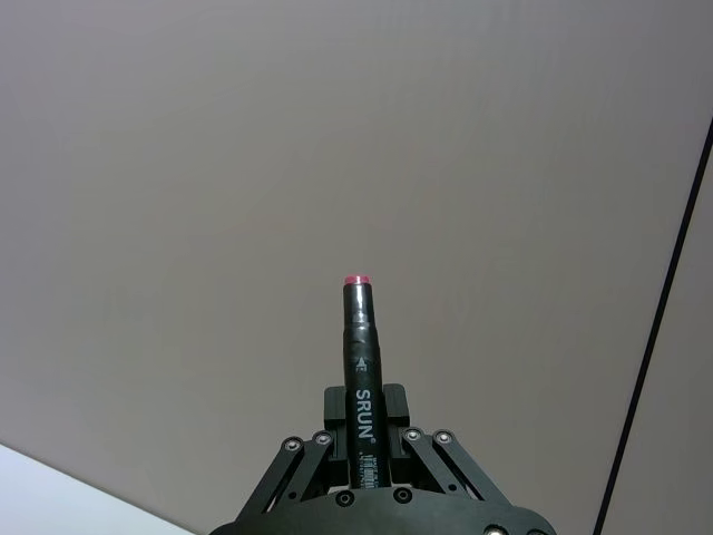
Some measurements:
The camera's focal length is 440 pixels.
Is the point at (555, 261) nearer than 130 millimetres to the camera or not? No.
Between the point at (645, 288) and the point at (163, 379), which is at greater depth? The point at (163, 379).
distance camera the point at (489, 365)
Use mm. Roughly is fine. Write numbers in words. Two hundred ninety millimetres.
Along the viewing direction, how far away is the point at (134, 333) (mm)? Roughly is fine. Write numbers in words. Three hundred eighty millimetres.
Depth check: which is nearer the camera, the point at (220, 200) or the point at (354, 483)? The point at (354, 483).
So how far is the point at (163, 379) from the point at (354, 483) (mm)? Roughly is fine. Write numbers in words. Two hundred ninety millimetres.
